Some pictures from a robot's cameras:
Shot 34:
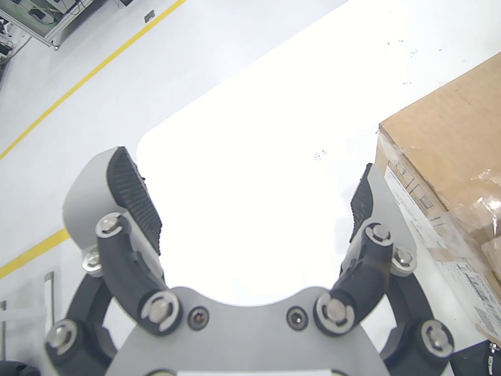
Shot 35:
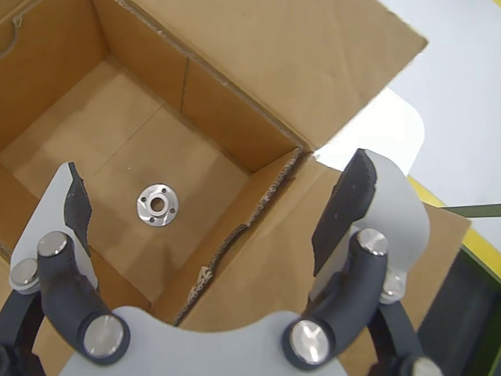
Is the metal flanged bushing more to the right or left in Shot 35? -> Left.
